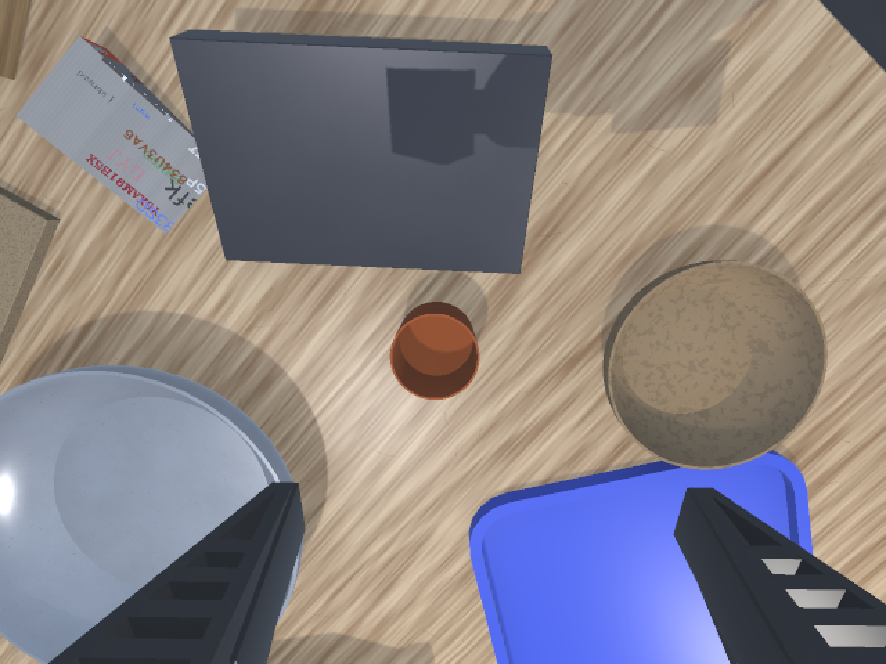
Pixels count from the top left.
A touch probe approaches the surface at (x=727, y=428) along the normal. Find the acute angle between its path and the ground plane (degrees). around 36°
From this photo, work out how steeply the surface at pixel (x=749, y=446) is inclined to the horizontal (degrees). around 83°
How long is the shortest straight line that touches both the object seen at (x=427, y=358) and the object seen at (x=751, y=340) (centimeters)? around 7.0 cm
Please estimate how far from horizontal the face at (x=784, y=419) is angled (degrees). around 83°
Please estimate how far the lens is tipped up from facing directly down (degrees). around 13°
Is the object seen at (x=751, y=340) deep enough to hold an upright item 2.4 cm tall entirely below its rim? yes
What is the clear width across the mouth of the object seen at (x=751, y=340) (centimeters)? around 11.4 cm
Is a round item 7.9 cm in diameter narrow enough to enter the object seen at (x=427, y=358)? no
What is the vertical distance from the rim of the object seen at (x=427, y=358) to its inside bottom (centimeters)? around 3.9 cm
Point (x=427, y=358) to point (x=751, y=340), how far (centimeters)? around 19.6 cm
